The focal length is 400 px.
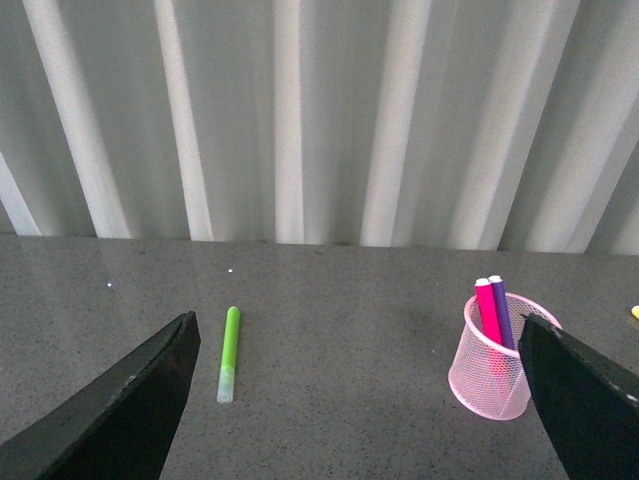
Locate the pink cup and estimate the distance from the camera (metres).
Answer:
(494, 365), 0.362 metres

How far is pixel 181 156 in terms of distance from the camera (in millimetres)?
583

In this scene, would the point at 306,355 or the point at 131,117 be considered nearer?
the point at 306,355

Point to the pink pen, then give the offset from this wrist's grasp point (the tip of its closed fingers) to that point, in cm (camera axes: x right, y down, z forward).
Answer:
(488, 311), offset (15.2, 4.1, 27.7)

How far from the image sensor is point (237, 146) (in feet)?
2.012

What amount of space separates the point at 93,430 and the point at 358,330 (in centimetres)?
45.2

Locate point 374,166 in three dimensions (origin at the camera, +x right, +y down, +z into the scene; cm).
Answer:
(8.5, -12.2, 61.3)

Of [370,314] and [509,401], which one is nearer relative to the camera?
[509,401]

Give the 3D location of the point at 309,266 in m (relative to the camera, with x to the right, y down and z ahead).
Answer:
(-0.016, 0.032, 0.620)

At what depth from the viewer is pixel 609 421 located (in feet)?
0.237

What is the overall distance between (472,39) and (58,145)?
0.632 metres

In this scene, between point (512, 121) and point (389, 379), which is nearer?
point (389, 379)

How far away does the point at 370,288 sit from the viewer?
577 mm

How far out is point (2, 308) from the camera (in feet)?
1.669

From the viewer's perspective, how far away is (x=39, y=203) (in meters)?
0.634

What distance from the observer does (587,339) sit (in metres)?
0.502

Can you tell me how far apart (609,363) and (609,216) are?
76.2cm

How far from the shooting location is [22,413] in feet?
1.247

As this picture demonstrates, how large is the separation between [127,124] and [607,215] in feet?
2.645
